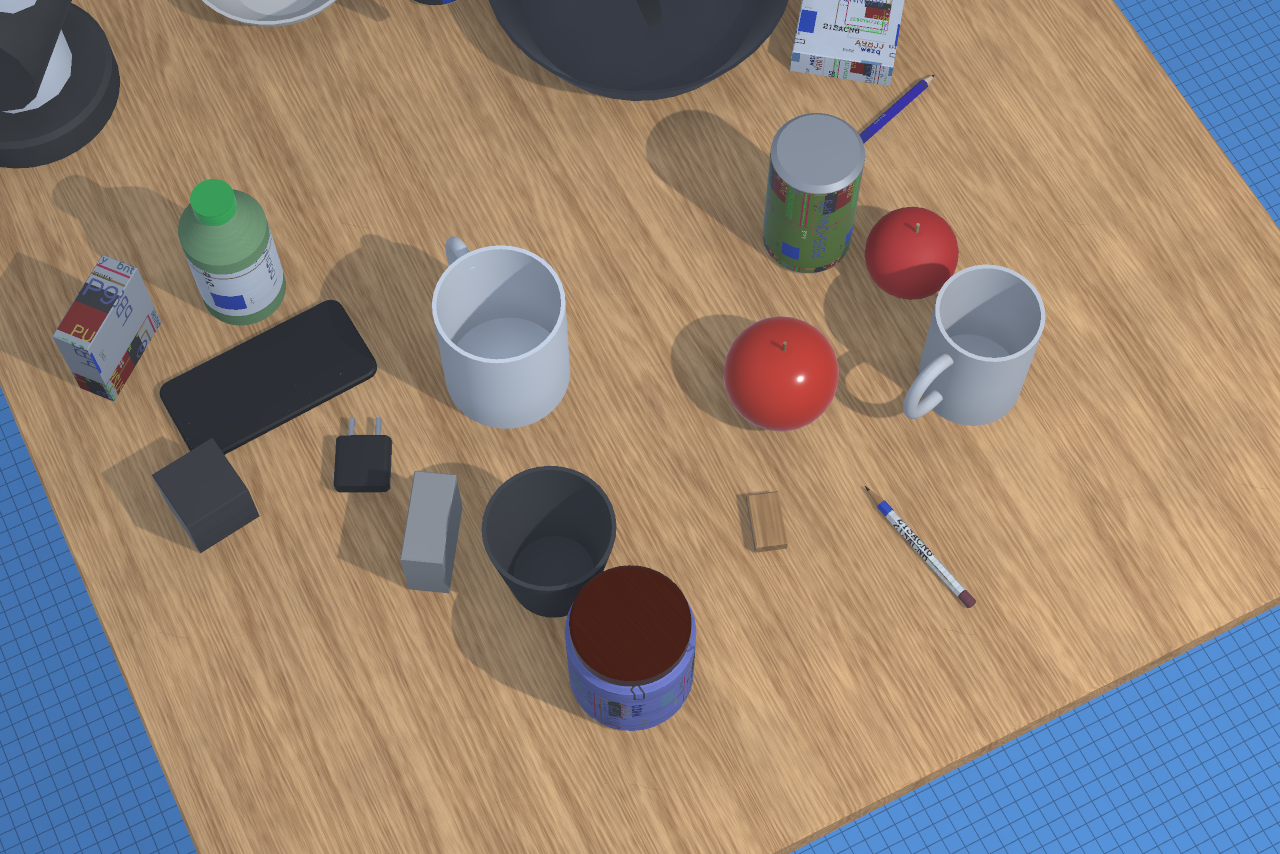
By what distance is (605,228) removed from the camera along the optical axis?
1606 mm

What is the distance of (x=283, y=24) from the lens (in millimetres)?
1646

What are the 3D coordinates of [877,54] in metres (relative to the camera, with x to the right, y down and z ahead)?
(0.182, -0.285, 1.639)

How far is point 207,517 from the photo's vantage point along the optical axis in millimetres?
1459

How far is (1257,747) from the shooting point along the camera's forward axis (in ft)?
6.930

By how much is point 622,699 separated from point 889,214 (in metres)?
0.419

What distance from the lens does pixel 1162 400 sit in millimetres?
1545

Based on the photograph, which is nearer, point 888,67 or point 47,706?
point 888,67

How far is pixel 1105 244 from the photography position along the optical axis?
159.9cm

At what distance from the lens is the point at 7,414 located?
2268mm

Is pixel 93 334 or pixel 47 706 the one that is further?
pixel 47 706

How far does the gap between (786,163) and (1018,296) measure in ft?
0.610

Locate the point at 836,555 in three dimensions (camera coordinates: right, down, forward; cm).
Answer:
(13.7, 9.0, 149.5)

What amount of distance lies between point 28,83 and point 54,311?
16.7 centimetres

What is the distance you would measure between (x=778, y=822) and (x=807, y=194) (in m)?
0.428

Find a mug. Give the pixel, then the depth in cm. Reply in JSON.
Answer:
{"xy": [501, 324], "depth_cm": 156.7}

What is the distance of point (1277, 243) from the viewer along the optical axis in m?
1.599

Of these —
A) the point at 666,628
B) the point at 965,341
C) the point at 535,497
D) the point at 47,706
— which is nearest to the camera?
the point at 666,628
